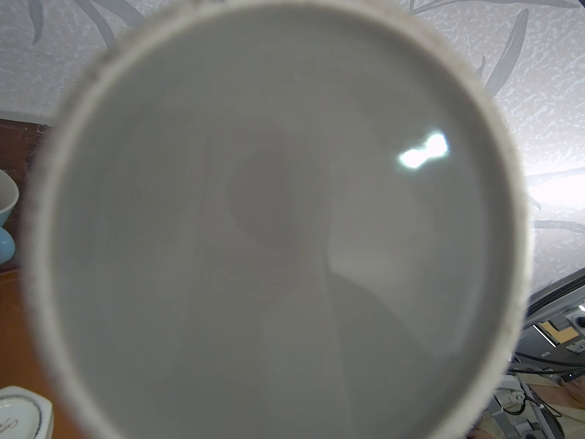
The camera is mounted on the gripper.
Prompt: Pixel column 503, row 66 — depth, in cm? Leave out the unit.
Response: 54.0

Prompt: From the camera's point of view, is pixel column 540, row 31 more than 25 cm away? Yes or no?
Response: Yes

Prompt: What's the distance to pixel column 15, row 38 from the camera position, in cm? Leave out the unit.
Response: 42.7

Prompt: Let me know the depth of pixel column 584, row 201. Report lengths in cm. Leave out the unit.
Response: 53.6

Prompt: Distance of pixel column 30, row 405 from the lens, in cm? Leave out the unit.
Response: 21.3

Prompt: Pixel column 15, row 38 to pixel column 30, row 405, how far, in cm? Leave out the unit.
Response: 53.0

